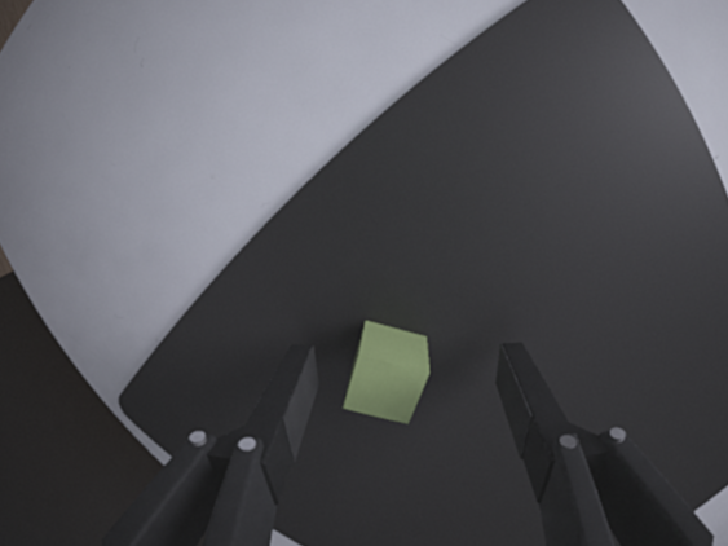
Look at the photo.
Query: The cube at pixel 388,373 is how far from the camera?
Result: Roughly 13.1cm
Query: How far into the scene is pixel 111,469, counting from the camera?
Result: Roughly 43.3cm
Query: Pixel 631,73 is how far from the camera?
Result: Roughly 10.7cm
